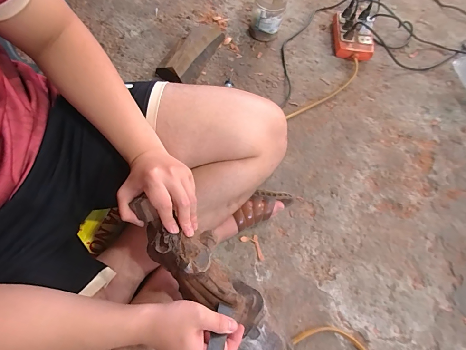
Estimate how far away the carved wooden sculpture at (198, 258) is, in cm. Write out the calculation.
Opposite edges: (130, 205), (257, 323)
Real size: about 25.3 cm
Size in the image = sqrt((257 - 130)^2 + (323 - 205)^2) = 173 px
Focal length: about 290 px
Depth = focal length * real size / size in the image = 290 * 25.3 / 173 = 42.4 cm
